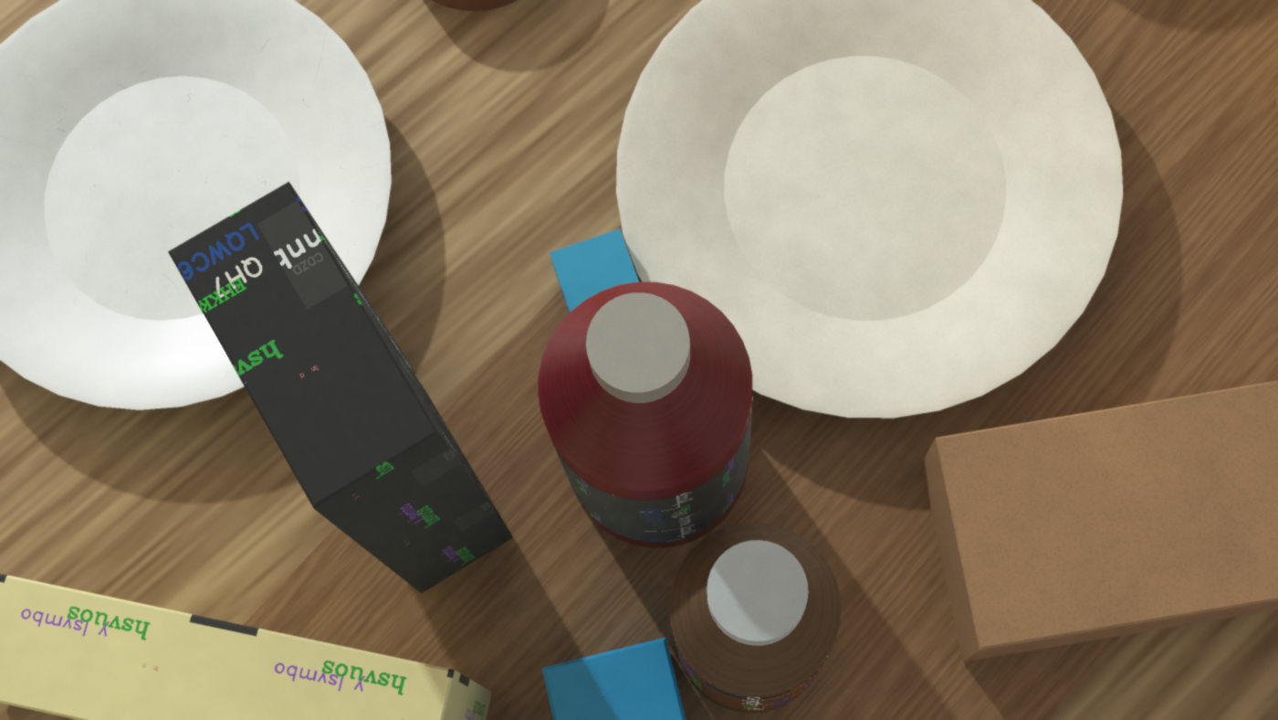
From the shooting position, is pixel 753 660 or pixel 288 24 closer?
pixel 753 660

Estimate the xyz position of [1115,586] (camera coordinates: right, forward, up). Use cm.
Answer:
(16.3, 61.6, -7.7)

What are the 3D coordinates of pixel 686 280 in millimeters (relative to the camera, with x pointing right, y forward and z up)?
(18, 685, 30)

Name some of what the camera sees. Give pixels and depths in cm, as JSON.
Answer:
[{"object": "box", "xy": [338, 391], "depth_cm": 50.3}]

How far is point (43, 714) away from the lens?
670 mm

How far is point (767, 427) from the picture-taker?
68.4 centimetres

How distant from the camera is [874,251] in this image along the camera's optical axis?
0.69m

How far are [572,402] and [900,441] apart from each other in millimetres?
176

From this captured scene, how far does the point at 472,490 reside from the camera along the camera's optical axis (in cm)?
57.7

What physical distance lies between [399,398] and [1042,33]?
330 millimetres

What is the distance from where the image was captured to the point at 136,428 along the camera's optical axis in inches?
27.44

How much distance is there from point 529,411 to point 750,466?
0.09 m

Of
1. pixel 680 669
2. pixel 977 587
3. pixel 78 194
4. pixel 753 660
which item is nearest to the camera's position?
pixel 753 660

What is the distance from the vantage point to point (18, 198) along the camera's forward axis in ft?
2.35

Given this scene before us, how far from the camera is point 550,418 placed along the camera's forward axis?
56.4cm

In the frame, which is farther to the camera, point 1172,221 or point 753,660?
point 1172,221

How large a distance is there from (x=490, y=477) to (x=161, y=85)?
21.2 centimetres

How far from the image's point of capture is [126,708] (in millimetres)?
572
